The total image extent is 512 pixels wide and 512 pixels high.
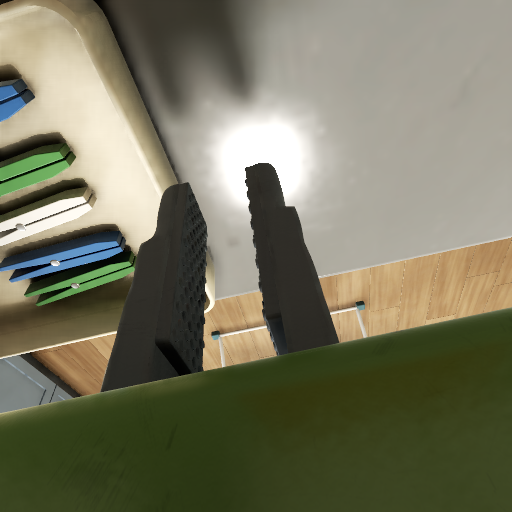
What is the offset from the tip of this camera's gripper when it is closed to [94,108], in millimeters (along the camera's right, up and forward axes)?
(-60, 35, 11)

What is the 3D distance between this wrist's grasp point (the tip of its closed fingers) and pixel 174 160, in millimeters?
48

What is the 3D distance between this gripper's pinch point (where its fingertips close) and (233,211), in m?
0.058

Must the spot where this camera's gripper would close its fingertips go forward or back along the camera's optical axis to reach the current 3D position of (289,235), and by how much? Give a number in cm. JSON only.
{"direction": "back", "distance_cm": 5.5}

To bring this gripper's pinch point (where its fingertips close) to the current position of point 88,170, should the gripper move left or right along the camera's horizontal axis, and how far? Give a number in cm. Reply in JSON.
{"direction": "left", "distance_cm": 7.2}

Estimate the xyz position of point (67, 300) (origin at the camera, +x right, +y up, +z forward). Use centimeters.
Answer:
(-13.1, -3.1, 23.2)

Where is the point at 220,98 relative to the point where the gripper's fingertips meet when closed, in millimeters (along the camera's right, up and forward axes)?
(-3, 42, 16)

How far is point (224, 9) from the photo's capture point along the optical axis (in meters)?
0.136

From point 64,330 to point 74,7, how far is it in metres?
0.183

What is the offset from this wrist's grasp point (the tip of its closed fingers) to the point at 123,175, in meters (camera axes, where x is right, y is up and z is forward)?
(-0.056, 0.010, 0.034)

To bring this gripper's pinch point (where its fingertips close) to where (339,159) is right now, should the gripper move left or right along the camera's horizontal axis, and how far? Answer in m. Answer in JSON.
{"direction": "right", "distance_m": 0.059}

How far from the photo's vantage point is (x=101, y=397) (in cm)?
5.2

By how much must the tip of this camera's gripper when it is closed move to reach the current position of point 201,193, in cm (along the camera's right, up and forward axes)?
(-1.7, 0.3, 4.8)

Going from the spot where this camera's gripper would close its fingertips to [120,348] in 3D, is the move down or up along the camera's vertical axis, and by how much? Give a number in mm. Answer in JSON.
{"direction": "down", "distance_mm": 52}

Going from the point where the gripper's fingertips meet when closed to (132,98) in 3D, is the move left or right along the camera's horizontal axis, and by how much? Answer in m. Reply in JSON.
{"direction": "left", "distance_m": 0.037}

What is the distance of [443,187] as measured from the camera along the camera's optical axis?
20.3cm

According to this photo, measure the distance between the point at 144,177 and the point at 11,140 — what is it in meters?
0.061

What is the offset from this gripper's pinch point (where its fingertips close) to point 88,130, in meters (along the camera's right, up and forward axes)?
(-0.066, 0.027, 0.017)

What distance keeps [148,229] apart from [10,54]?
0.322 feet

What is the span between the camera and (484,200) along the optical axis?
0.696 feet
